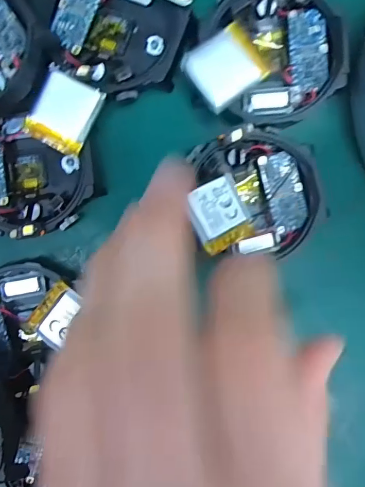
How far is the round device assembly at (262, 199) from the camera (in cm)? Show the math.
Edge pixels: (189, 198), (321, 198)
Actual span ≈ 4.7 cm
Apparent span = 321 − 189 = 132 px
Focal length ≈ 410 px
Distance = focal length × actual span / apparent span = 410 × 4.7 / 132 = 14.6 cm
